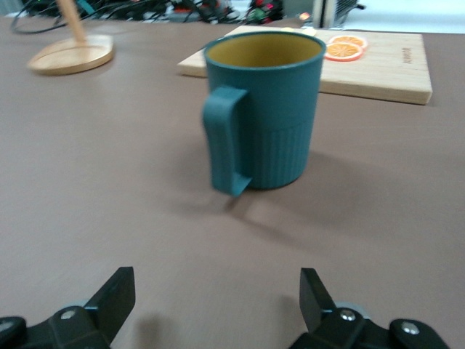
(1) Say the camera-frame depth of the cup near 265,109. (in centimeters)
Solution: The camera is 17.5 centimeters from the cup near 265,109.
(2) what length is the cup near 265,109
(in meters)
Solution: close to 0.119 meters
